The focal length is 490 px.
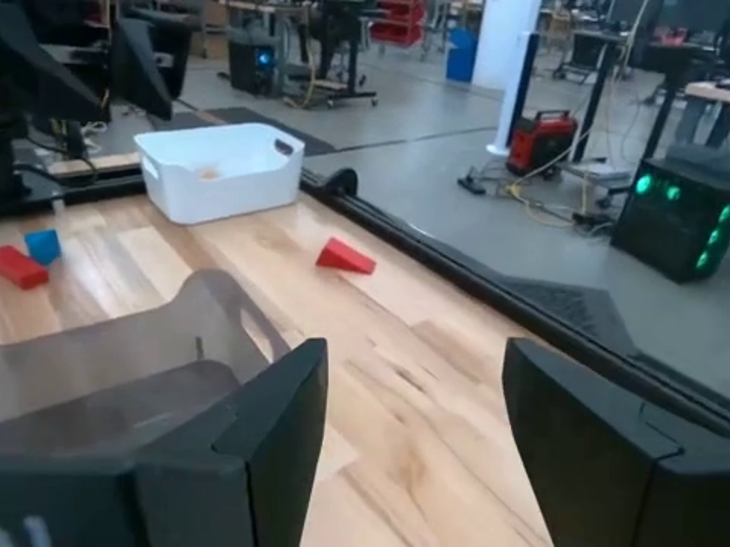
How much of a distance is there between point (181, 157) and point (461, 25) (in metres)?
6.03

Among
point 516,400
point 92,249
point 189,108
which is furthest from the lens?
point 189,108

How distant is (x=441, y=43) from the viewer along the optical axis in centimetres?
612.9

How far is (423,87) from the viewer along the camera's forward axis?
19.230 ft

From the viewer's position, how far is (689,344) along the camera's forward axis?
1.97 metres

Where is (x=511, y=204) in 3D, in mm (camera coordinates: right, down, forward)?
(942, -443, 3148)

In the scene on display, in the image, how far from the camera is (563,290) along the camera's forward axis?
43.15 inches

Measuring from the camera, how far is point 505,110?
4058mm

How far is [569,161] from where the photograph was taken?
358.3 cm

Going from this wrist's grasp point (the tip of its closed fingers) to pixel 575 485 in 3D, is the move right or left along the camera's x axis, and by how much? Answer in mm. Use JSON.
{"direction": "right", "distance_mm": 20}

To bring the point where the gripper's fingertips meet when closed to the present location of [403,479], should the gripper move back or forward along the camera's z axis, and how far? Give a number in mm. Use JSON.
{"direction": "forward", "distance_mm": 217}

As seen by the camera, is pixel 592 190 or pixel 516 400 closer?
pixel 516 400

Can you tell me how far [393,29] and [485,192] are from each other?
11.320 feet

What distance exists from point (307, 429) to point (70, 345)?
1.081 ft

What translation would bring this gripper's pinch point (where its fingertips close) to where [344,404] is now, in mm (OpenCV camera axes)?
(-28, 82, 271)

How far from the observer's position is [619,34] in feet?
9.52

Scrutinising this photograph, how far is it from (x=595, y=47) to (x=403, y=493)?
3661 millimetres

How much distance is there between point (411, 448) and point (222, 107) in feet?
15.03

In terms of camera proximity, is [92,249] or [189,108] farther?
[189,108]

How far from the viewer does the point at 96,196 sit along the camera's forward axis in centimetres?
65.5

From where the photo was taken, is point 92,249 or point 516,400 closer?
point 516,400

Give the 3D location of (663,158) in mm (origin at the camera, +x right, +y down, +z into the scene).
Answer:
(1574, -605, 2558)

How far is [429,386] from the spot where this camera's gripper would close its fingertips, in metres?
0.31

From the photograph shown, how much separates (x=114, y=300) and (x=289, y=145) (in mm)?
340

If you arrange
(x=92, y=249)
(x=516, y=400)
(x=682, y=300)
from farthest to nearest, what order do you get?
(x=682, y=300) → (x=92, y=249) → (x=516, y=400)

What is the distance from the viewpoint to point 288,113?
4.50 metres

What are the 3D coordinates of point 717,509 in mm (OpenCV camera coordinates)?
(35, 24, 48)
